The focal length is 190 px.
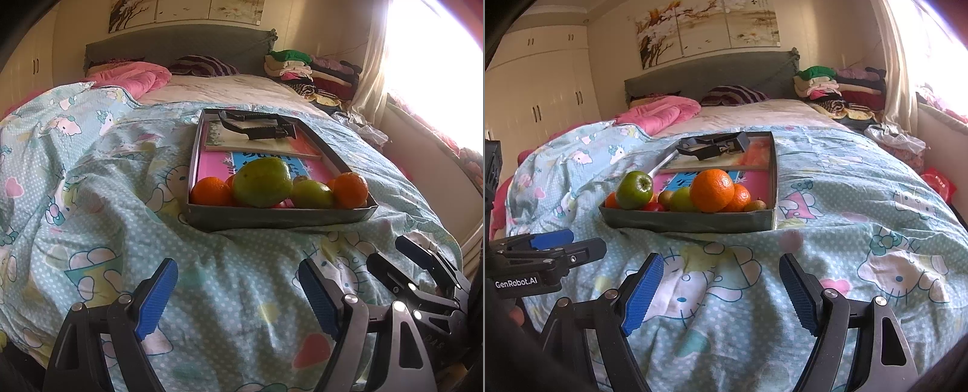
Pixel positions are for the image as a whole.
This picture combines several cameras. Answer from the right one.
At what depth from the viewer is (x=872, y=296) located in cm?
10.3

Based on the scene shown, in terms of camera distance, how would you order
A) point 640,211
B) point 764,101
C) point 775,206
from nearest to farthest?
point 775,206
point 640,211
point 764,101

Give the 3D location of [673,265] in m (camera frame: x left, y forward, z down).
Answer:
(0.050, 0.174, 0.059)

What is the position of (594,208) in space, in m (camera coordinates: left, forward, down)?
(0.215, 0.257, 0.003)

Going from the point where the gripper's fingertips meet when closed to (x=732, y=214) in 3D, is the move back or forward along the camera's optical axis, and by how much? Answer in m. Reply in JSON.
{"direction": "forward", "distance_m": 0.034}

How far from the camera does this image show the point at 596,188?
1.095 ft

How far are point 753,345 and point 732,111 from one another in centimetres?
119.2

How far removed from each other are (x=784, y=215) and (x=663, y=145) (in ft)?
1.509

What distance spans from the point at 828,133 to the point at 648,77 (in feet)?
7.747

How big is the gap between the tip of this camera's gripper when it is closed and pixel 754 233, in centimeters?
4.5

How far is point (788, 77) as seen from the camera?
5.238 feet

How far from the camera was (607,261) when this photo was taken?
17.6 centimetres

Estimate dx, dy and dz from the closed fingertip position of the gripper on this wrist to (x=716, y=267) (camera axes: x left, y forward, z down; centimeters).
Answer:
(0.8, 4.2, 2.1)

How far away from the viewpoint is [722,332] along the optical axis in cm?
11.2

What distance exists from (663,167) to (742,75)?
1.939 m

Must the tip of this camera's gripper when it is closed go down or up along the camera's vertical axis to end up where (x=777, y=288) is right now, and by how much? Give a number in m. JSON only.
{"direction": "down", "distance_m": 0.028}

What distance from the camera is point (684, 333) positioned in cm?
11.5

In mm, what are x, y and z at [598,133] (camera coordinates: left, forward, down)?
(458, 528, -268)

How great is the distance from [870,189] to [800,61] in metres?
2.354

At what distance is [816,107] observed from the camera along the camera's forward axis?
1269 millimetres

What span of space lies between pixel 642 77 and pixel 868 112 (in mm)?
2611

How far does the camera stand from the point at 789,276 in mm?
97

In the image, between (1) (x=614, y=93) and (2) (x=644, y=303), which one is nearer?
(2) (x=644, y=303)

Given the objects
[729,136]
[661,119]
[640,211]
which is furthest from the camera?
[661,119]

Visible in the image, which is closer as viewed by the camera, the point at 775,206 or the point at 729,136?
the point at 775,206

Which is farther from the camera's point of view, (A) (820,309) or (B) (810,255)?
(B) (810,255)

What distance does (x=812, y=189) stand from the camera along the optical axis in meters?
0.228
